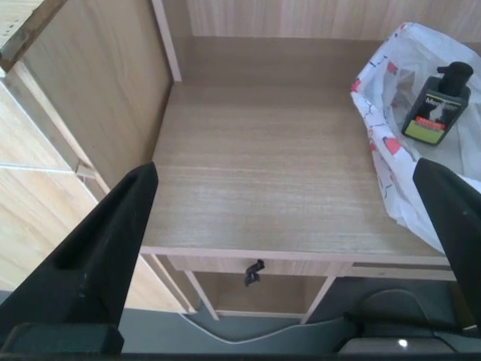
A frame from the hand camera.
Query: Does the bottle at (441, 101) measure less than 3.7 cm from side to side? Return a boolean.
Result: False
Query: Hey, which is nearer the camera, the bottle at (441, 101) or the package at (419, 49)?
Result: The bottle
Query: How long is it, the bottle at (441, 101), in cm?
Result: 12.6 cm
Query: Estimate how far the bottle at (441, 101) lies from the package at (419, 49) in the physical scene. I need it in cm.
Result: 12.4 cm
